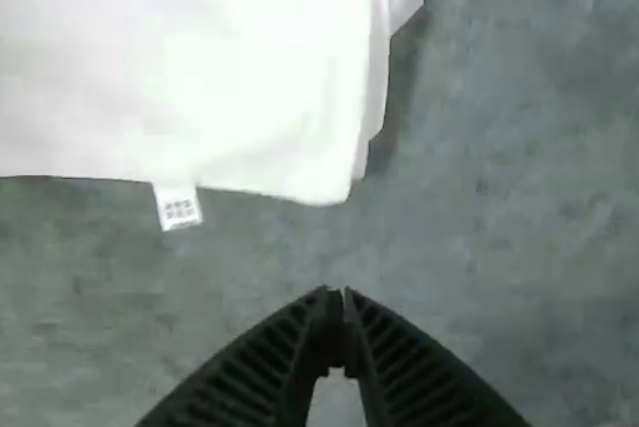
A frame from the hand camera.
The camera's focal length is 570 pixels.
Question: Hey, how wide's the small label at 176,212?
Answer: Approximately 1.7 cm

